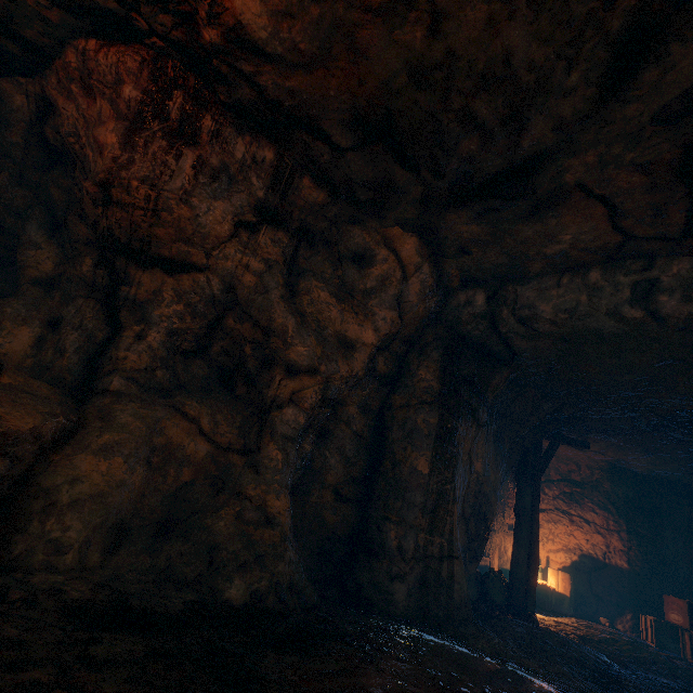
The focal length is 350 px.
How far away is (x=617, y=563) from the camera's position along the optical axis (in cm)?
1052

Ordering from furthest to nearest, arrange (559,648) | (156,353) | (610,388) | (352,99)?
1. (610,388)
2. (559,648)
3. (156,353)
4. (352,99)

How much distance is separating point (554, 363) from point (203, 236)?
6.37m

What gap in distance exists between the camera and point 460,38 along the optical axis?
280cm

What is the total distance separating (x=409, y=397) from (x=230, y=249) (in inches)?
149

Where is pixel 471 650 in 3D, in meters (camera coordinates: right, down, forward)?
(1.29, 3.14, 3.58)

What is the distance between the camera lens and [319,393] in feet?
16.2

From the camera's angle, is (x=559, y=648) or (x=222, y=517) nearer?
(x=222, y=517)

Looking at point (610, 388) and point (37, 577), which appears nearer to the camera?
point (37, 577)

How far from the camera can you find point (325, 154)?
407 centimetres

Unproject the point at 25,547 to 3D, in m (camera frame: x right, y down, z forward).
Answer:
(-2.53, 1.58, 2.73)

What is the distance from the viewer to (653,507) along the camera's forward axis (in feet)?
35.6

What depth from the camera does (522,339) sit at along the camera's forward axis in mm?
6059

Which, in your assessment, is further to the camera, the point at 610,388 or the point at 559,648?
the point at 610,388

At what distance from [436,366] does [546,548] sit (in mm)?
10089

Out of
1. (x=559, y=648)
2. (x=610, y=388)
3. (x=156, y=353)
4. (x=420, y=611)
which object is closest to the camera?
(x=156, y=353)

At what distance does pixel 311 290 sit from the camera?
533cm

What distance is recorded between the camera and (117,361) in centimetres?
418

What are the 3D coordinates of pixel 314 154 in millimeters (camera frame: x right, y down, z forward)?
(-380, -2288, 4125)

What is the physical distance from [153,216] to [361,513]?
5.28m

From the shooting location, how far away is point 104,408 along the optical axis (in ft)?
12.2

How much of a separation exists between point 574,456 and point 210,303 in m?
12.5

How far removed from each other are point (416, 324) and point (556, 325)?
2220mm
